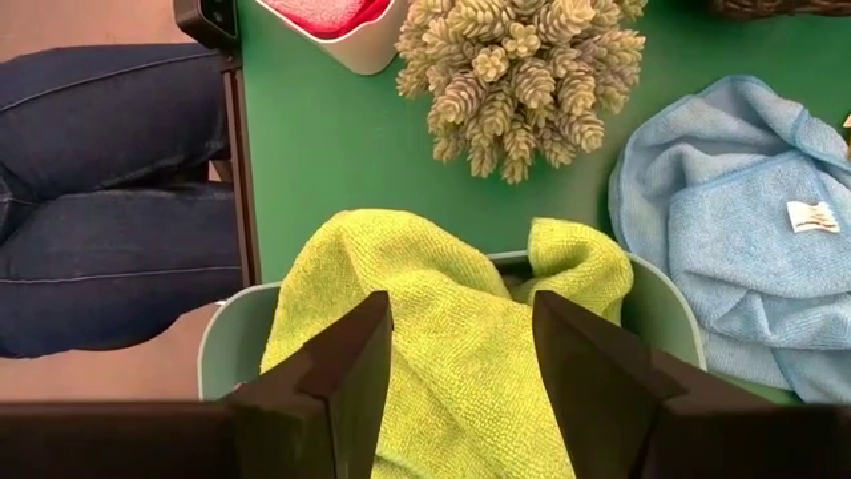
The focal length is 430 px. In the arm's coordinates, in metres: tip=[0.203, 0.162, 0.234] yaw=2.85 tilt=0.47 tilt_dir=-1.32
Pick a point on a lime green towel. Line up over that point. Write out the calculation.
Lime green towel: at (398, 266)
Spot straight below the gripper: (504, 282)
Gap right in the picture ~ -0.048 m
Gap up in the picture ~ 0.008 m
Picture right, in the arm's axes = (cos(yaw), sin(yaw)) = (cos(2.85), sin(2.85)) = (-0.958, 0.287)
Picture up, in the arm's axes = (-sin(yaw), cos(yaw)) = (-0.287, -0.958)
Move = gap right * picture right + gap up * picture up = -0.048 * (-0.958, 0.287) + 0.008 * (-0.287, -0.958) = (0.044, -0.021) m
New position = tip + move = (0.203, 0.162) + (0.044, -0.021) = (0.247, 0.141) m
Distance to move = sqrt(0.044**2 + (-0.021)**2) = 0.049 m
Lined up already (within 0.02 m)? 0.049 >= 0.02, so no
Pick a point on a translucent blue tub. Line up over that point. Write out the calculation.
Translucent blue tub: at (660, 313)
Spot straight below the gripper: (504, 282)
Gap right in the picture ~ 0.078 m
Gap up in the picture ~ -0.016 m
Picture right, in the arm's axes = (cos(yaw), sin(yaw)) = (cos(2.85), sin(2.85)) = (-0.958, 0.287)
Picture up, in the arm's axes = (-sin(yaw), cos(yaw)) = (-0.287, -0.958)
Move = gap right * picture right + gap up * picture up = 0.078 * (-0.958, 0.287) + (-0.016) * (-0.287, -0.958) = (-0.070, 0.038) m
New position = tip + move = (0.203, 0.162) + (-0.070, 0.038) = (0.133, 0.200) m
Distance to move = sqrt((-0.070)**2 + 0.038**2) = 0.080 m
Lined up already (within 0.02 m)? 0.080 >= 0.02, so no
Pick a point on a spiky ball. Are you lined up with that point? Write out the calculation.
Spiky ball: at (524, 73)
Spot straight below the gripper: (504, 282)
Gap right in the picture ~ 0.011 m
Gap up in the picture ~ 0.106 m
Picture right, in the arm's axes = (cos(yaw), sin(yaw)) = (cos(2.85), sin(2.85)) = (-0.958, 0.287)
Picture up, in the arm's axes = (-sin(yaw), cos(yaw)) = (-0.287, -0.958)
Move = gap right * picture right + gap up * picture up = 0.011 * (-0.958, 0.287) + 0.106 * (-0.287, -0.958) = (-0.041, -0.098) m
New position = tip + move = (0.203, 0.162) + (-0.041, -0.098) = (0.162, 0.064) m
Distance to move = sqrt((-0.041)**2 + (-0.098)**2) = 0.106 m
Lined up (within 0.02 m)? 0.106 >= 0.02, so no
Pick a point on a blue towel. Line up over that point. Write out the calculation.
Blue towel: at (745, 228)
Spot straight below the gripper: (504, 282)
Gap right in the picture ~ 0.150 m
Gap up in the picture ~ 0.032 m
Picture right, in the arm's axes = (cos(yaw), sin(yaw)) = (cos(2.85), sin(2.85)) = (-0.958, 0.287)
Picture up, in the arm's axes = (-sin(yaw), cos(yaw)) = (-0.287, -0.958)
Move = gap right * picture right + gap up * picture up = 0.150 * (-0.958, 0.287) + 0.032 * (-0.287, -0.958) = (-0.153, 0.012) m
New position = tip + move = (0.203, 0.162) + (-0.153, 0.012) = (0.050, 0.174) m
Distance to move = sqrt((-0.153)**2 + 0.012**2) = 0.153 m
Lined up already (within 0.02 m)? 0.153 >= 0.02, so no
